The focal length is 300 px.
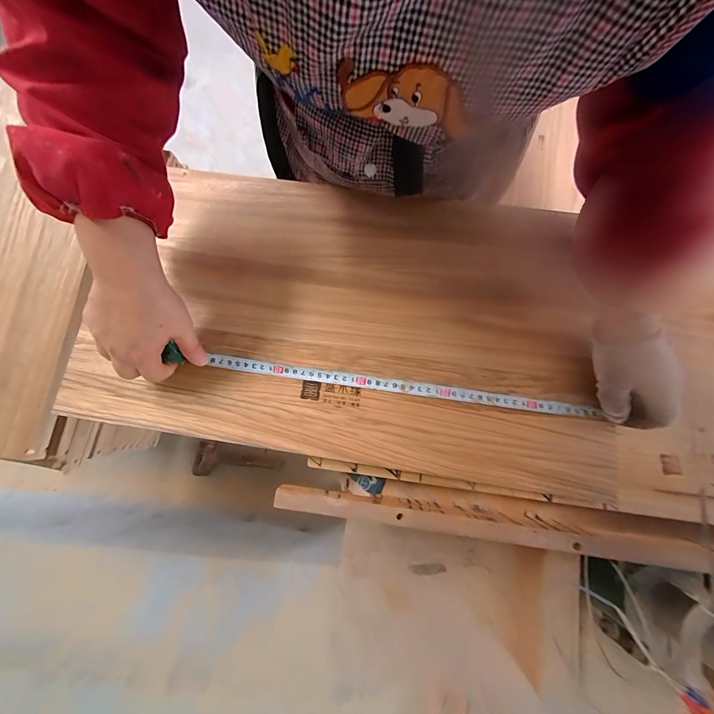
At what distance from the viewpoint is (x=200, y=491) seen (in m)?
1.087

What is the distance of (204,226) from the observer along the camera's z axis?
0.416 meters

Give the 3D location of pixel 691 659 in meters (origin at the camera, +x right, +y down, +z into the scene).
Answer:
(0.253, 0.229, 0.230)

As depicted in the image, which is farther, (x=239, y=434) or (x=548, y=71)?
(x=239, y=434)

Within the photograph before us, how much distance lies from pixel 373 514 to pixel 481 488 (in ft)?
0.427

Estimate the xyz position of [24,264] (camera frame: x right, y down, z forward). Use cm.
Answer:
(-54.3, -15.1, 49.7)

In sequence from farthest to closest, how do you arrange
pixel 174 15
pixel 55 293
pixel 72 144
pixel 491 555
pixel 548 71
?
pixel 55 293
pixel 491 555
pixel 174 15
pixel 72 144
pixel 548 71

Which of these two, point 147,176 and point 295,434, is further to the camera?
point 295,434

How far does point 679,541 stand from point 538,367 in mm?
231

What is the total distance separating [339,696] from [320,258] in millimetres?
995

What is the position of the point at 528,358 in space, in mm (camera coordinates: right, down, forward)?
(201, 1, 357)

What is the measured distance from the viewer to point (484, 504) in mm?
361

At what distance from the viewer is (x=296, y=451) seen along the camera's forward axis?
1.133 ft

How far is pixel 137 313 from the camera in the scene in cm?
29.2

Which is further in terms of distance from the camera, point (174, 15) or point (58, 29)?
point (174, 15)

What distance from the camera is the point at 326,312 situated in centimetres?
38.9

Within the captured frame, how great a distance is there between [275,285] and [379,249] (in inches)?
5.81

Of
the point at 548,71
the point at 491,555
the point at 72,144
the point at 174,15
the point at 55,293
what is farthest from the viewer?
the point at 55,293

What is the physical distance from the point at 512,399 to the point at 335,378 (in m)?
0.209

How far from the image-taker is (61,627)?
2.555 ft

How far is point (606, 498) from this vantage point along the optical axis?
334 mm

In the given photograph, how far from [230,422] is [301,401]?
8.7cm

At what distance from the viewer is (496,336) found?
364 mm
